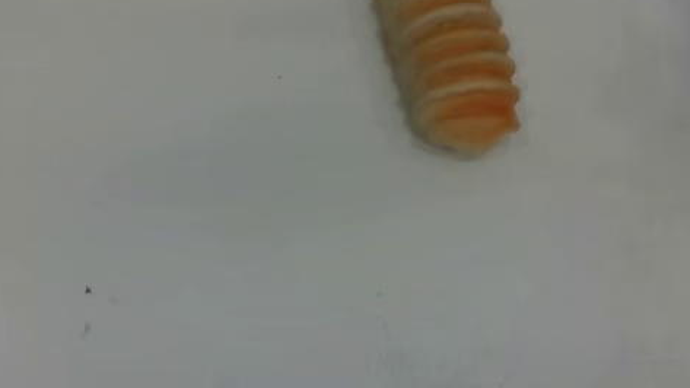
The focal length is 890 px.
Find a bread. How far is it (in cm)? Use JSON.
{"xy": [447, 32], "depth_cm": 49.1}
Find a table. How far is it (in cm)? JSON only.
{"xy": [143, 274], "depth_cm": 48.0}
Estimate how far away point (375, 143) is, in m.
0.512
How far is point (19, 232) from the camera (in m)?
0.484
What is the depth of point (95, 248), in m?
0.483
